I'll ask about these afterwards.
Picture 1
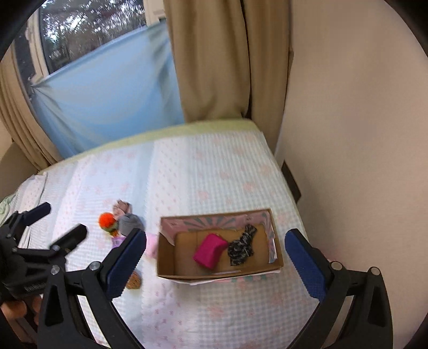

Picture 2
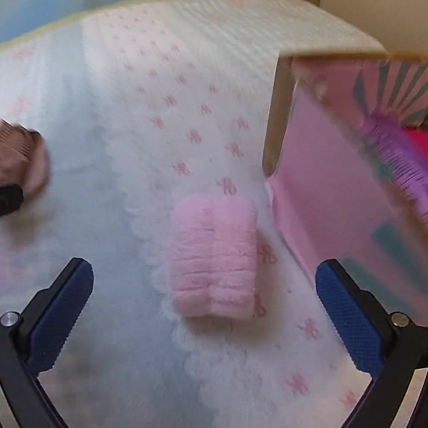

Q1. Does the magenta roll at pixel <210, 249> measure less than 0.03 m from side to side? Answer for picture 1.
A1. No.

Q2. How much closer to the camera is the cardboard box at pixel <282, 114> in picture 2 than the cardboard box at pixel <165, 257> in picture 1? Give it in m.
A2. 0.265 m.

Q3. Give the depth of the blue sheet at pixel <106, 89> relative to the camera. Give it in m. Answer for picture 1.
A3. 0.769 m.

